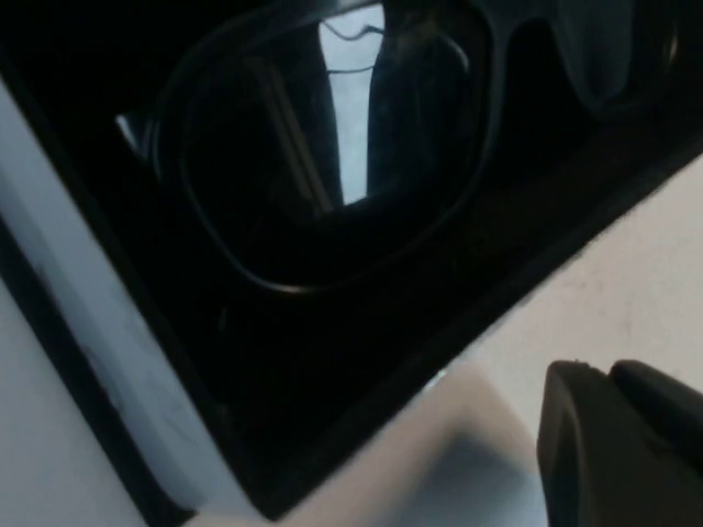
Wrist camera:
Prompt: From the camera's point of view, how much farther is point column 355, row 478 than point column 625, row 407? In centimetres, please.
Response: Around 5.8 cm

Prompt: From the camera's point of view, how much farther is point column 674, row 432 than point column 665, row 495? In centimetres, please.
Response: Around 2.4 cm

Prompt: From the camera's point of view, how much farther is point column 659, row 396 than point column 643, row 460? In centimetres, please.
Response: Around 2.1 cm

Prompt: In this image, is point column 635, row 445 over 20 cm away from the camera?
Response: No

